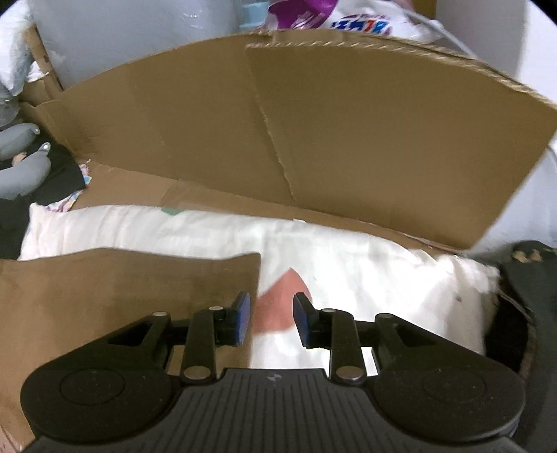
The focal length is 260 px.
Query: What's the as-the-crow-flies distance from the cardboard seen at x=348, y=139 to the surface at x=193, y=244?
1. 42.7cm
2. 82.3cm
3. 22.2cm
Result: 3. 22.2cm
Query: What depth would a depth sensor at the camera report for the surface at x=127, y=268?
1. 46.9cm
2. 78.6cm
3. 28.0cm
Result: 3. 28.0cm
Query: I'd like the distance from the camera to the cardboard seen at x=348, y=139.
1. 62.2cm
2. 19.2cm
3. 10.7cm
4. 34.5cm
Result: 2. 19.2cm
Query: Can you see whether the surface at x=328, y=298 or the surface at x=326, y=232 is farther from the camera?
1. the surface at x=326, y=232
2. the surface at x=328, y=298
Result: 1. the surface at x=326, y=232
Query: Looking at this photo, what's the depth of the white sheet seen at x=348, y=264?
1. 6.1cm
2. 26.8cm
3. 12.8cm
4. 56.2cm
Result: 2. 26.8cm
